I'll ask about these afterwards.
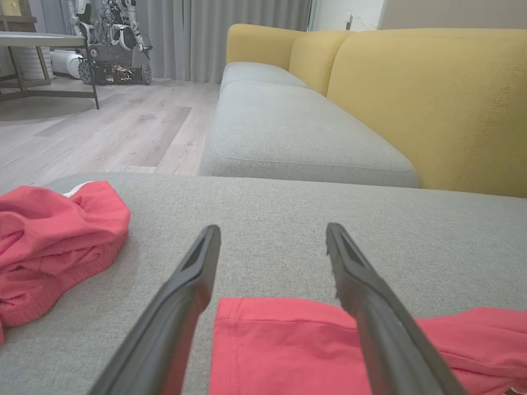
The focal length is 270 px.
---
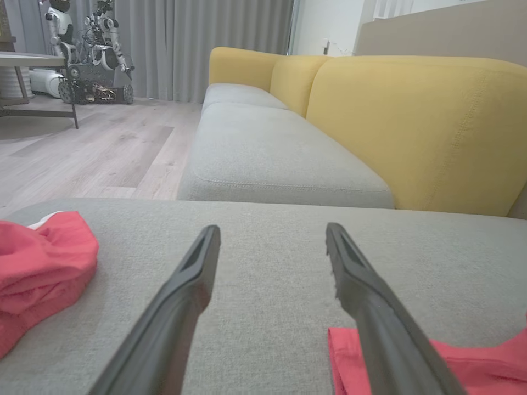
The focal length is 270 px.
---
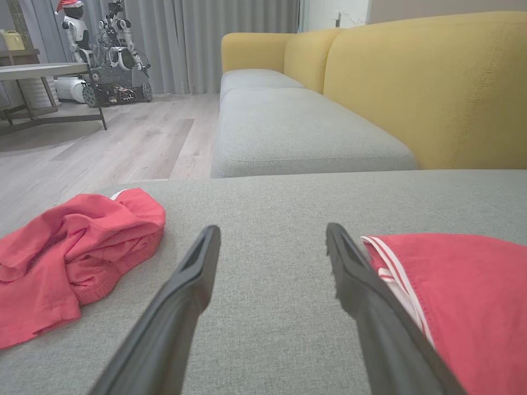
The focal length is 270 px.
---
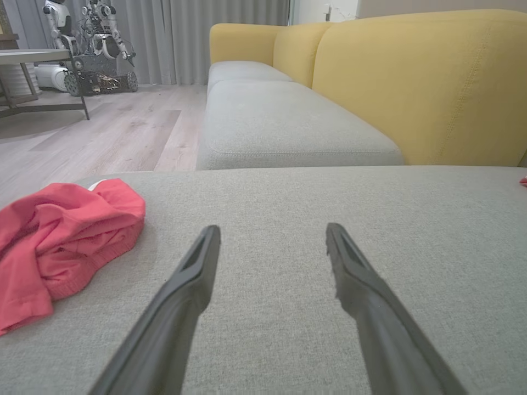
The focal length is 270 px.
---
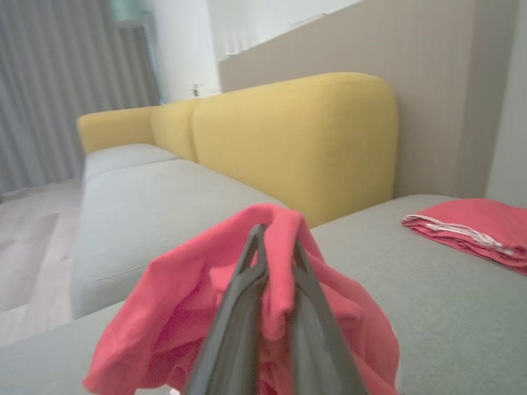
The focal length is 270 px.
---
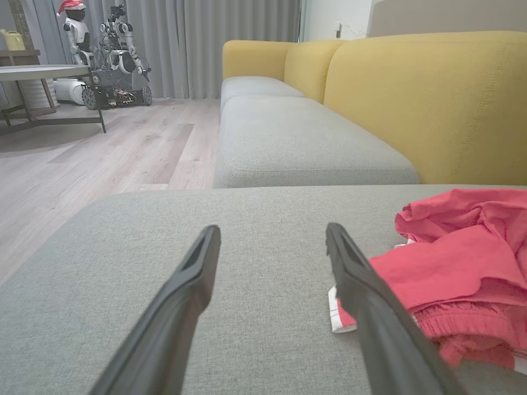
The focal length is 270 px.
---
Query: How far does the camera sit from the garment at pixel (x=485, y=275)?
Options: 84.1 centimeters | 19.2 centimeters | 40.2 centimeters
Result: 19.2 centimeters
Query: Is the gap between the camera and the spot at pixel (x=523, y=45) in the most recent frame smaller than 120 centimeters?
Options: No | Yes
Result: Yes
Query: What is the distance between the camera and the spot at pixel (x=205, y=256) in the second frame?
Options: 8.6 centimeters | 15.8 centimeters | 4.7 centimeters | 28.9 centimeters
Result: 8.6 centimeters
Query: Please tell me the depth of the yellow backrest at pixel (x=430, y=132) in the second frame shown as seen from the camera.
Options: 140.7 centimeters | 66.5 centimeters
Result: 66.5 centimeters
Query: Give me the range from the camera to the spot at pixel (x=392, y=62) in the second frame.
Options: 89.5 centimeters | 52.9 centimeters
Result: 89.5 centimeters
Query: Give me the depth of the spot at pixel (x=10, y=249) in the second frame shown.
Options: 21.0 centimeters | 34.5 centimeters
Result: 21.0 centimeters
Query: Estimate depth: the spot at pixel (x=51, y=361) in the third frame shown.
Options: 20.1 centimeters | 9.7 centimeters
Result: 20.1 centimeters
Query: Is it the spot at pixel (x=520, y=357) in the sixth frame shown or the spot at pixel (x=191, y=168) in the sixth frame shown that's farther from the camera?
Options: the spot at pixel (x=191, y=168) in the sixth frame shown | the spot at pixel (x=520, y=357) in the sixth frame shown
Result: the spot at pixel (x=191, y=168) in the sixth frame shown
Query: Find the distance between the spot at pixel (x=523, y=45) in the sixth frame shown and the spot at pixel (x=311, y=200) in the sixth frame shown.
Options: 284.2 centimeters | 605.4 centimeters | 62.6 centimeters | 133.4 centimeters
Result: 62.6 centimeters
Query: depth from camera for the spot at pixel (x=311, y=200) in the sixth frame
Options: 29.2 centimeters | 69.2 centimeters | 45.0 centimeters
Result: 45.0 centimeters
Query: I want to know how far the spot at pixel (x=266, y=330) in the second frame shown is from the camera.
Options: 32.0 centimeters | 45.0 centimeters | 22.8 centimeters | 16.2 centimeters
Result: 22.8 centimeters
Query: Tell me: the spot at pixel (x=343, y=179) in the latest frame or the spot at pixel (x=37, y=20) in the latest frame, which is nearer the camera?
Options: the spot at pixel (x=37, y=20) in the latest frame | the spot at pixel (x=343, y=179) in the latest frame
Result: the spot at pixel (x=343, y=179) in the latest frame
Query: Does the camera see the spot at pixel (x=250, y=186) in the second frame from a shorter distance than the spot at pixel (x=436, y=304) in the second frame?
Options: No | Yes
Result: No
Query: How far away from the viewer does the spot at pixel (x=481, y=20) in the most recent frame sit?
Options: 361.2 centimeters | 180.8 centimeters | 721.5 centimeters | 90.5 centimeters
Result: 90.5 centimeters
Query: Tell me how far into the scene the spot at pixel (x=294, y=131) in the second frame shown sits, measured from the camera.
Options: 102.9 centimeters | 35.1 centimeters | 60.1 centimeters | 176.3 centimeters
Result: 102.9 centimeters
